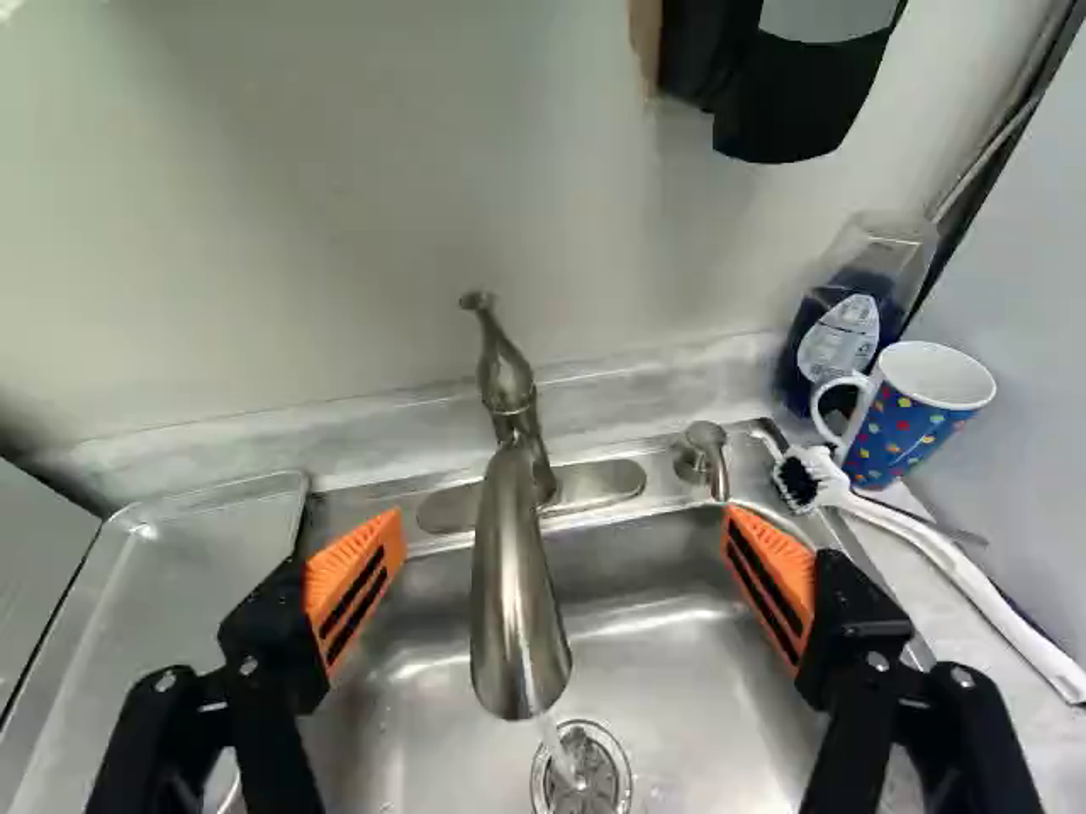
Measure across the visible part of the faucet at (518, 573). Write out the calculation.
Physical size: about 24.2 cm
Opposite edges: (512, 343), (522, 718)
Size in pixels = sqrt((522 - 512)^2 + (718 - 343)^2) = 375 px
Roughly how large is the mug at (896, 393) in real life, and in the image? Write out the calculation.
Physical size: about 9.6 cm
Opposite edges: (875, 363), (935, 448)
Size in pixels = sqrt((935 - 875)^2 + (448 - 363)^2) = 104 px
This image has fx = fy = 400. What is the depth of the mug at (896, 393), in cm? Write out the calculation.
Depth = focal length * physical size / size in pixels = 400 * 9.6 / 104 = 36.9 cm
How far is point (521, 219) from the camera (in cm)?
34.4
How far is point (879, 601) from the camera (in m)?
0.11
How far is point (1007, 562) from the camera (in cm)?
34.8
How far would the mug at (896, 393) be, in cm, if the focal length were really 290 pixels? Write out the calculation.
Depth = focal length * physical size / size in pixels = 290 * 9.6 / 104 = 26.8 cm
